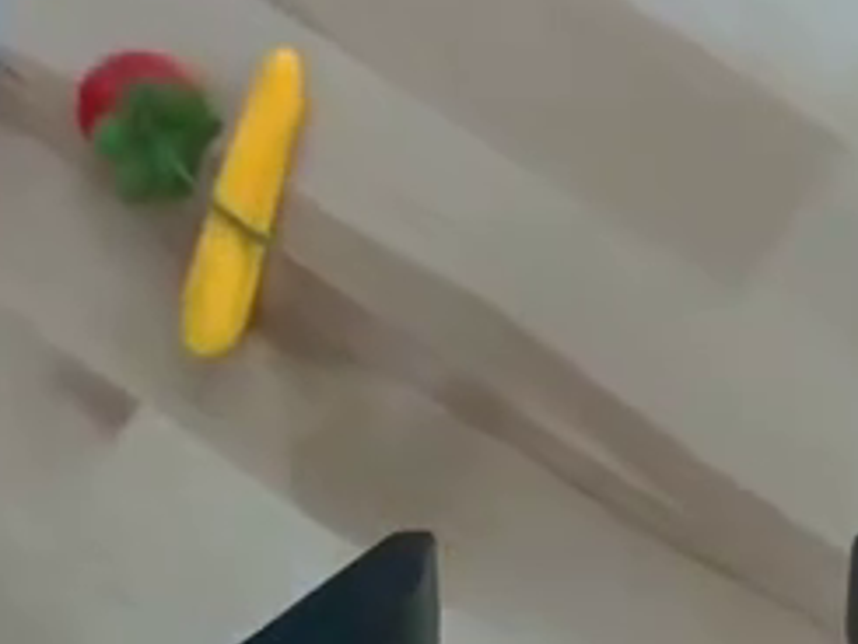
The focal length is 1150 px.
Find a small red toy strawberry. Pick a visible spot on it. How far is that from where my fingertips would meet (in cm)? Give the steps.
Where the fingertips would meet: at (679, 584), depth ≈ 10.9 cm
Small red toy strawberry: at (145, 113), depth ≈ 23.2 cm
Forward = object depth − fingertip depth = 23.2 − 10.9 = 12.3 cm
Right of the fingertips ≈ -9.7 cm
Down from the fingertips ≈ -7.5 cm
Distance = √(forward² + right² + down²) = √(12.3² + (-9.7)² + (-7.5)²) = 17.4 cm
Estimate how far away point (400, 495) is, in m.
0.245
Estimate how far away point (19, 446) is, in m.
0.247
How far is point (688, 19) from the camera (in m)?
0.251
